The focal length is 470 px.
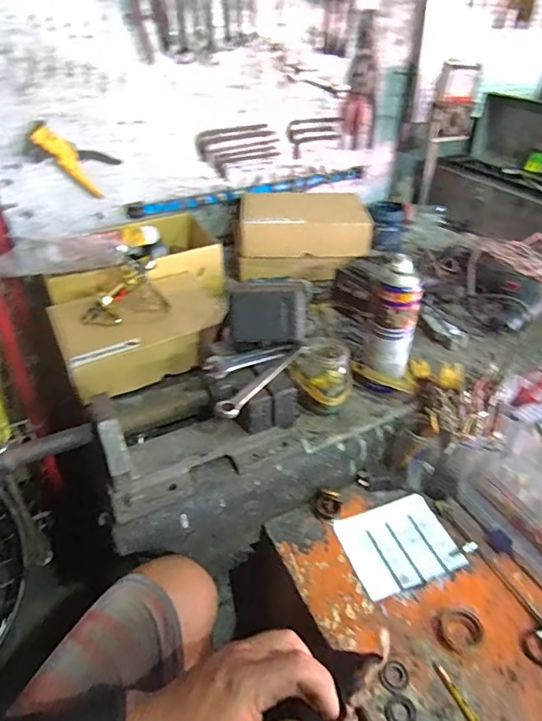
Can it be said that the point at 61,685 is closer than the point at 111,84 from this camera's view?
Yes

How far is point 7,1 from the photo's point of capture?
2.394 feet

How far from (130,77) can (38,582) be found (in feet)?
3.513

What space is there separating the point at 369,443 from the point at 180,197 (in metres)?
0.702

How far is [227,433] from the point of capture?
0.644 meters

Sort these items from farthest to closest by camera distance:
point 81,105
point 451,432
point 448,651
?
point 81,105
point 451,432
point 448,651

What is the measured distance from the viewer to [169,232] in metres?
1.072

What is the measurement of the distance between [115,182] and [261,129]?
35.7 cm

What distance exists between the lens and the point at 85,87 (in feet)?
2.813

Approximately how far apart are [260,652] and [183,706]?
6.5 cm

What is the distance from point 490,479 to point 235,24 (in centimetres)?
96.1

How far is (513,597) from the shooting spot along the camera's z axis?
1.911 feet

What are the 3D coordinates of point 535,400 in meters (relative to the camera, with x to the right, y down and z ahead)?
(0.409, 0.060, 0.725)

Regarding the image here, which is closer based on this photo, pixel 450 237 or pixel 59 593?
pixel 59 593

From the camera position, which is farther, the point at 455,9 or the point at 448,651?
the point at 455,9

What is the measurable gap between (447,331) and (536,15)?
1072 mm

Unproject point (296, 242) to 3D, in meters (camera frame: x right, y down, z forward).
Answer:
(0.054, -0.248, 0.966)

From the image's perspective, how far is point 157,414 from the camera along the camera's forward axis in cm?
63.0

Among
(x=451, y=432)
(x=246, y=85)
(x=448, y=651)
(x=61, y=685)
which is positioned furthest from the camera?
(x=246, y=85)

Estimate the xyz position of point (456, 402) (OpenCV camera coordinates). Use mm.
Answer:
(265, 59, 669)

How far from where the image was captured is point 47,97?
83.8cm

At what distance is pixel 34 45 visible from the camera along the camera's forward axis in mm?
786

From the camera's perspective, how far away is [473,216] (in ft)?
4.103
